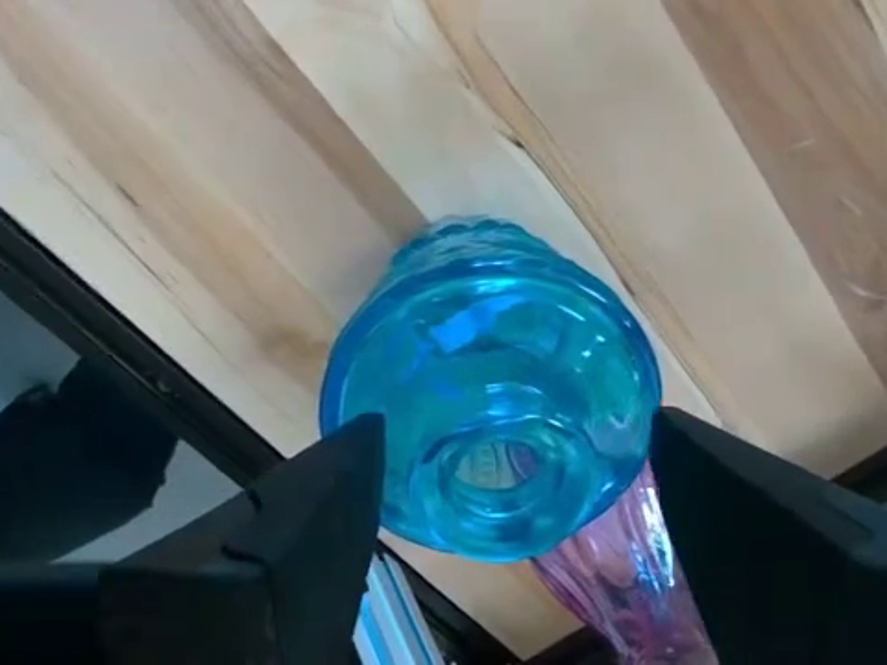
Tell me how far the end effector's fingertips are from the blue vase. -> 1.7cm
